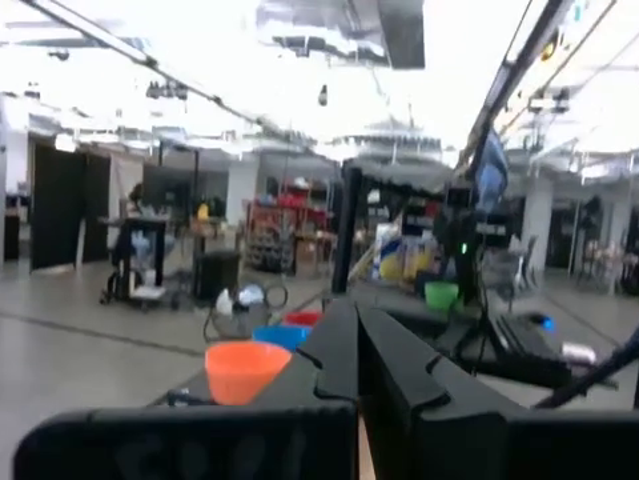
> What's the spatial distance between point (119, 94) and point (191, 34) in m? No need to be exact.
1.1 meters
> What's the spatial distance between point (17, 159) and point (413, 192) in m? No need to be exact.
4.8 meters
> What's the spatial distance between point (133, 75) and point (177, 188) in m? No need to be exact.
1.5 meters
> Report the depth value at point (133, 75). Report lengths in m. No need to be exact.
4.4 meters
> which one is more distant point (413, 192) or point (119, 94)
Point (119, 94)
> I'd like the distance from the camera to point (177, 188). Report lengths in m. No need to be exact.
3.9 meters
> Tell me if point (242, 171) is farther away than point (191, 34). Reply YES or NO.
YES
